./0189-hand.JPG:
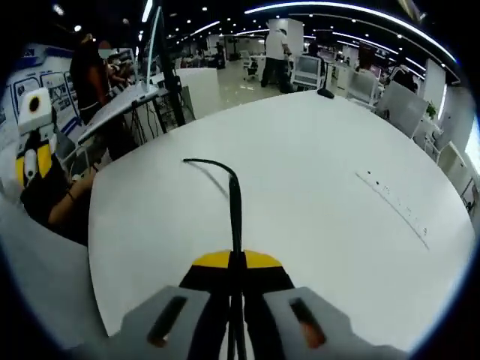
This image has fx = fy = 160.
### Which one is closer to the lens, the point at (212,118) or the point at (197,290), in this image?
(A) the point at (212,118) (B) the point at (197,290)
(B) the point at (197,290)

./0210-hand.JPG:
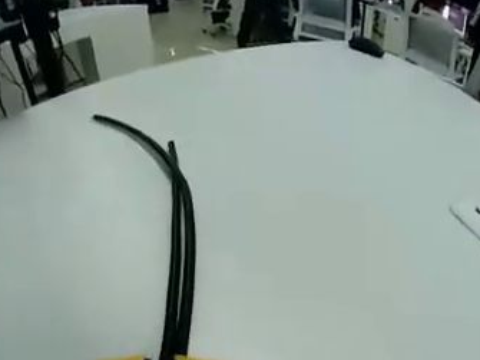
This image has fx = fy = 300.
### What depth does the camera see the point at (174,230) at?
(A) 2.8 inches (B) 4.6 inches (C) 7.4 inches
(C) 7.4 inches

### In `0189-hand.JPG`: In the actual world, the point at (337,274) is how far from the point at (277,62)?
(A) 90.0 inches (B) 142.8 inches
(B) 142.8 inches

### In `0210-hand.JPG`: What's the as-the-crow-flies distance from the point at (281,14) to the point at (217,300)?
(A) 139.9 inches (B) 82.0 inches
(A) 139.9 inches

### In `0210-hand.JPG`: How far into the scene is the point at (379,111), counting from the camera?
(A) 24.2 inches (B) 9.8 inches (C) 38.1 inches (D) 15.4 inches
(D) 15.4 inches

